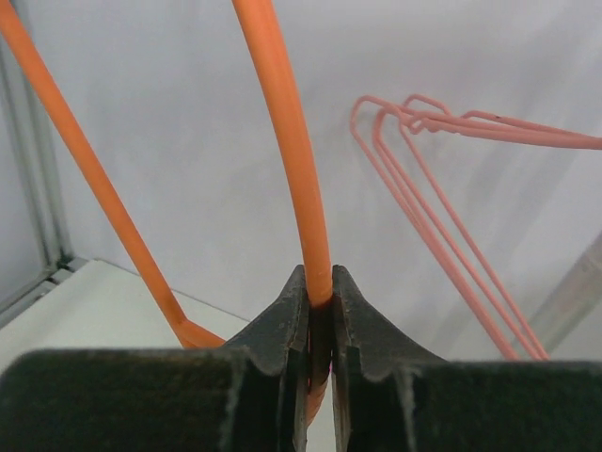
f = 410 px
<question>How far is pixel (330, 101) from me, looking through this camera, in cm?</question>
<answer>38.4 cm</answer>
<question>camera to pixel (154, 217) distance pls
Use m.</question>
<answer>0.552 m</answer>
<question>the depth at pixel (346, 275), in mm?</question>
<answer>130 mm</answer>
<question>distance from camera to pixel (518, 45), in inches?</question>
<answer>12.0 in</answer>
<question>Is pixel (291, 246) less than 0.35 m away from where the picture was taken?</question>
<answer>No</answer>
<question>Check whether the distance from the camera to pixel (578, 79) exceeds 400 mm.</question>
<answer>No</answer>
